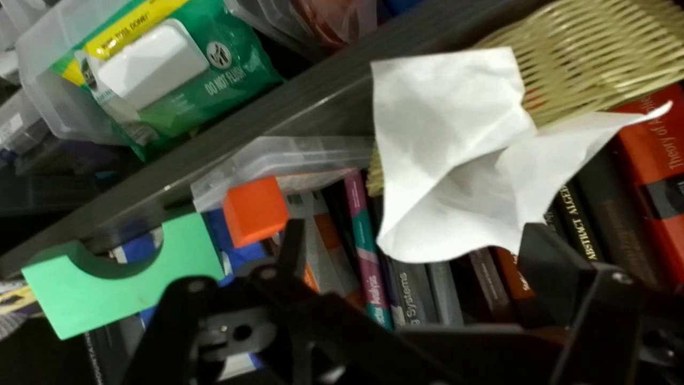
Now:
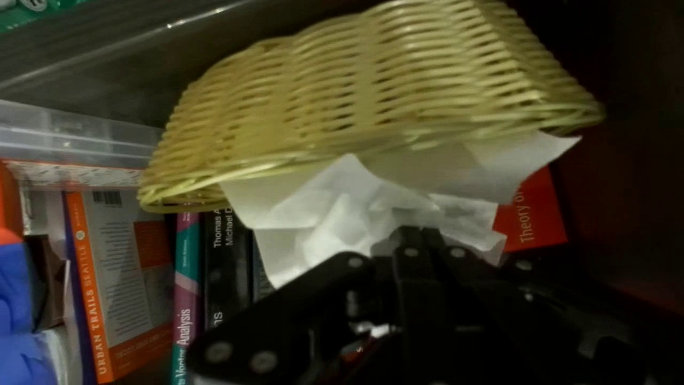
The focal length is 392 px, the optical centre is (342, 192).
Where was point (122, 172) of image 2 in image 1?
[322, 175]
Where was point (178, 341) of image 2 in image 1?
[372, 301]
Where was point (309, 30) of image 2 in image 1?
[486, 40]
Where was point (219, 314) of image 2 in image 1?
[403, 274]
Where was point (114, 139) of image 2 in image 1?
[326, 150]
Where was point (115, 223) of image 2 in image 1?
[304, 218]
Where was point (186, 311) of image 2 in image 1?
[372, 277]
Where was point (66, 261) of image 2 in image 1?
hidden
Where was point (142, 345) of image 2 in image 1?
hidden
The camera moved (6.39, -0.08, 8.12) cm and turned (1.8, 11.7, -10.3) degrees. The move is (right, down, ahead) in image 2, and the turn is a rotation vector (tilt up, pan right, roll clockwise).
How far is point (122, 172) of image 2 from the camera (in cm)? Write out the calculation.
In image 1: (322, 175)
Lens distortion: small
Corrected for the turn = (322, 175) rotated by (-1.8, -11.7, 10.3) degrees = (243, 176)
Disparity in x = 243 - 122 = 121 px
Pixels from centre = 243 - 342 = -99 px
Depth = (focal length * move right - pixels from centre * move ahead) / disparity = (392 * 6.39 - (-99) * 8.12) / 121 = (2504.88 - (-803.88)) / 121 = 3308.76 / 121 = 27.3 cm
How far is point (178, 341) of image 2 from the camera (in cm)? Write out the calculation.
In image 1: (372, 301)
Lens distortion: small
Corrected for the turn = (372, 301) rotated by (-1.8, -11.7, 10.3) degrees = (270, 312)
Disparity in x = 270 - 178 = 92 px
Pixels from centre = 270 - 342 = -72 px
Depth = (focal length * move right - pixels from centre * move ahead) / disparity = (392 * 6.39 - (-72) * 8.12) / 92 = (2504.88 - (-584.64)) / 92 = 3089.52 / 92 = 33.6 cm
